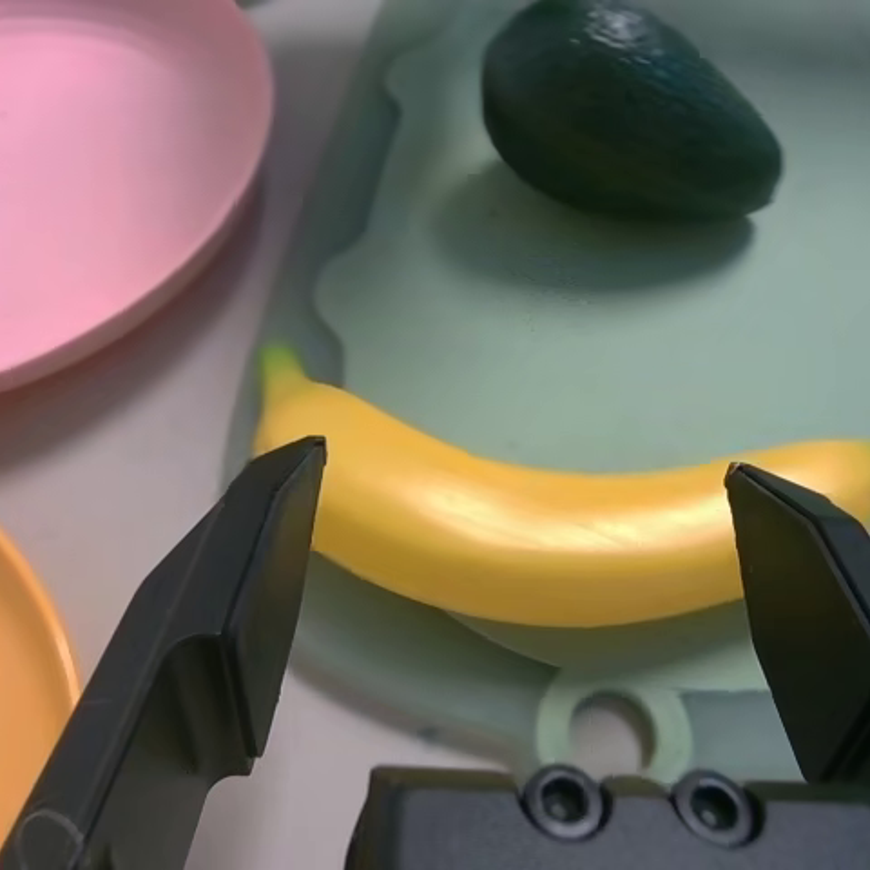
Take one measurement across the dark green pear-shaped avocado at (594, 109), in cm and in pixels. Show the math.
True size ≈ 7.6 cm
Edge pixels: (484, 109), (754, 109)
Apparent size = 754 − 484 = 270 px
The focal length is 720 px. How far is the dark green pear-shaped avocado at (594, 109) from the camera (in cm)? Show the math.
Depth = focal length × true size / apparent size = 720 × 7.6 / 270 = 20.3 cm
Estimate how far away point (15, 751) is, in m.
0.15
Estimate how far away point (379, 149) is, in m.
0.24
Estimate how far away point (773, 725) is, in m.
0.16
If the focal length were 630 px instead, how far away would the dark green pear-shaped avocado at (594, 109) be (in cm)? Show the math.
Depth = focal length × true size / apparent size = 630 × 7.6 / 270 = 17.7 cm
